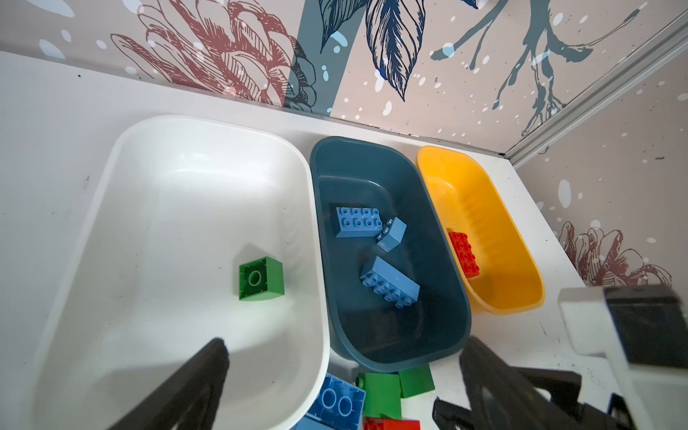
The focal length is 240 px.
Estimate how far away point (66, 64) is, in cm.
30.1
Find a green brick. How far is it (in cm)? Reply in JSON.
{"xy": [261, 276], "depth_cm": 22.7}
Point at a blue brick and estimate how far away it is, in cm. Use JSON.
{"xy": [390, 284], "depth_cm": 27.5}
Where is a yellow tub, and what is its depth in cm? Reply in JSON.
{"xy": [507, 288], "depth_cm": 37.3}
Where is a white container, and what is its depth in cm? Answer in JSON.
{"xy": [204, 203], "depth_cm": 26.1}
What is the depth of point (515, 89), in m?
0.52
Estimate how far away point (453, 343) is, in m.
0.23
